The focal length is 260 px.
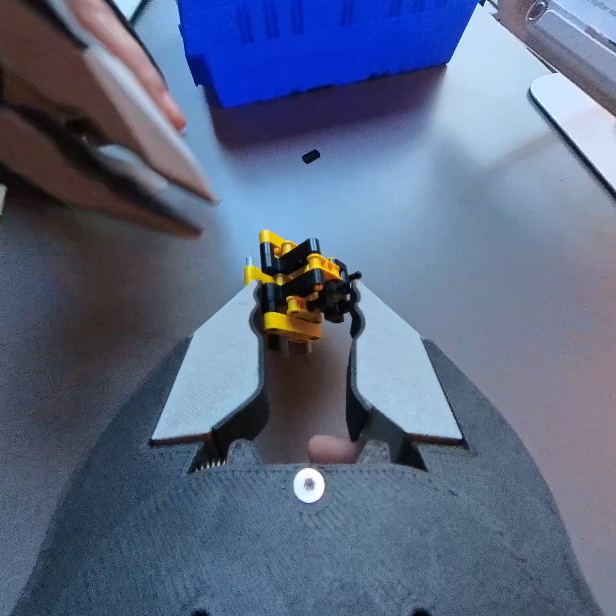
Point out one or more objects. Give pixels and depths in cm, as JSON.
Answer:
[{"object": "blue bin", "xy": [316, 50], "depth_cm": 25.2}, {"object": "yellow-and-black lego assembly", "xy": [295, 293], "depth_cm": 12.9}, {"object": "table", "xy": [433, 233], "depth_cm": 21.6}, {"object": "loose black pin", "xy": [310, 156], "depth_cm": 24.8}]

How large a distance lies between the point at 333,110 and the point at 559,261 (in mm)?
255

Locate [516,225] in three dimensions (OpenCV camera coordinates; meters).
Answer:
(0.175, -0.069, 0.217)

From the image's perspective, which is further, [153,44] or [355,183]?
[153,44]

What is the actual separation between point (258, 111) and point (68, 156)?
0.735ft

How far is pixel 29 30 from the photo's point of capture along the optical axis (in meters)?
0.093

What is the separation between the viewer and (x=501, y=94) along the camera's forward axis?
0.278 m

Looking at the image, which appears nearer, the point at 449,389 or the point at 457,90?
the point at 449,389

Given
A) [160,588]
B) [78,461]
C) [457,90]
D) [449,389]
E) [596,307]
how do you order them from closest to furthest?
[160,588], [449,389], [78,461], [596,307], [457,90]

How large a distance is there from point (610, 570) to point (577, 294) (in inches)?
6.43

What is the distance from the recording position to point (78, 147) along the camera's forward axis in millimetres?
122

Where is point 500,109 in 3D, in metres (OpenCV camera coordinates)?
(0.202, -0.207, 0.270)

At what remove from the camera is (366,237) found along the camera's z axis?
8.50 inches

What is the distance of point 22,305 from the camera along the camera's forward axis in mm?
200

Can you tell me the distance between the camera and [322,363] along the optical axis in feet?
0.586

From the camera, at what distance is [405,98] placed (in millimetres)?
280

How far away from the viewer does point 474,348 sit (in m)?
0.180

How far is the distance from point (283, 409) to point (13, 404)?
18.1 cm
